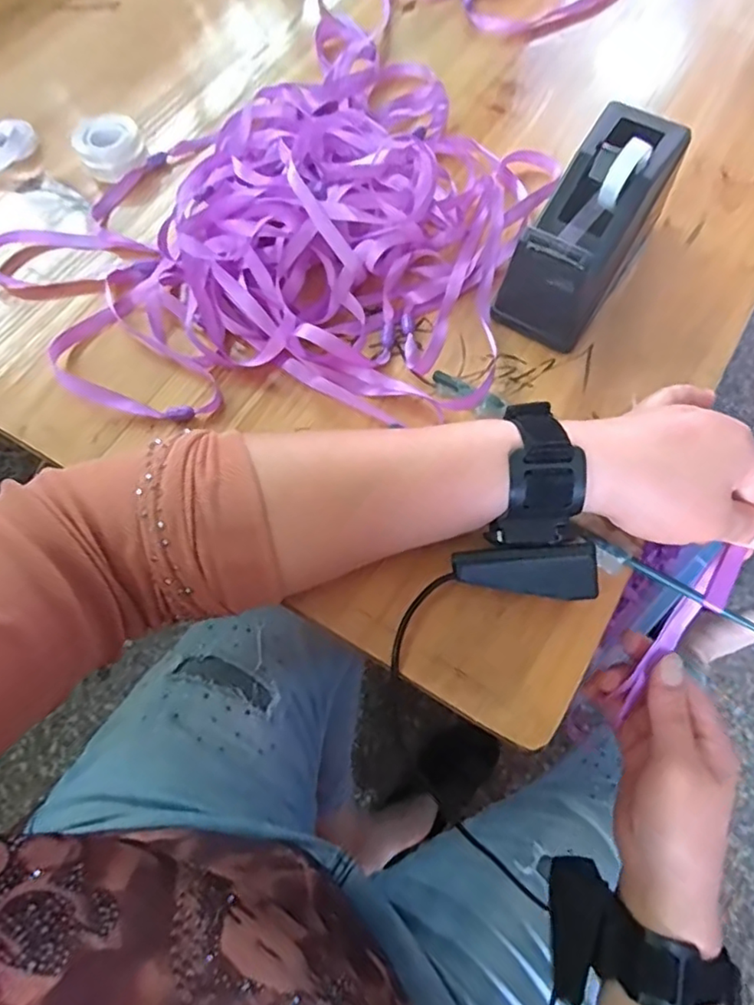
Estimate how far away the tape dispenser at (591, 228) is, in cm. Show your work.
Edge pixels: (659, 116), (522, 335)
Actual size ≈ 16.6 cm
Apparent size = sqrt((659 - 522)^2 + (335 - 116)^2) = 258 px
Focal length ≈ 600 px
Distance = focal length * actual size / apparent size = 600 * 16.6 / 258 = 38.6 cm
